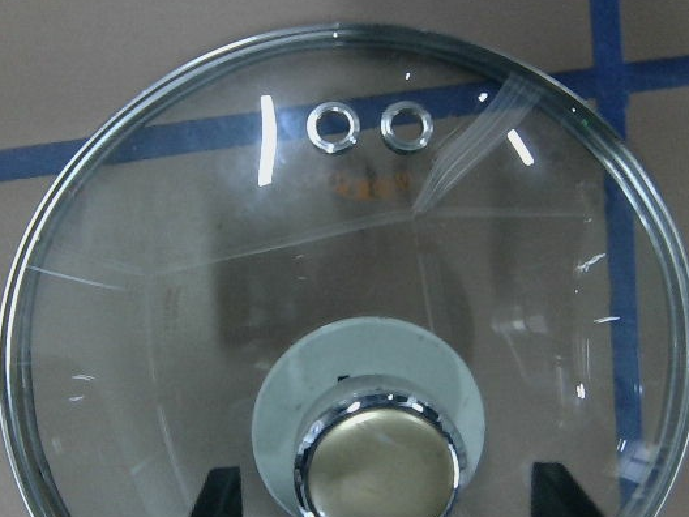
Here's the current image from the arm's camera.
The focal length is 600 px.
Input: Estimate, in the real 3D scene, the distance from the spot at (580, 468) to the spot at (105, 192). [cm] Number only.
Output: 19
Input: Is the camera closer to the spot at (319, 427) than to the spot at (105, 192)? Write 1 for yes and 0 for no.
Output: 1
Input: If you measured straight from the spot at (266, 329) to the spot at (583, 513) with a ruler, what would you get in cm? Number only.
Output: 12
Input: depth of the spot at (580, 468)
[cm] Number only.
Output: 22
Input: how far away is the spot at (379, 45) from the spot at (176, 244)
[cm] Number only.
Output: 9
Input: please estimate depth for the spot at (379, 45)
[cm] Number only.
Output: 19
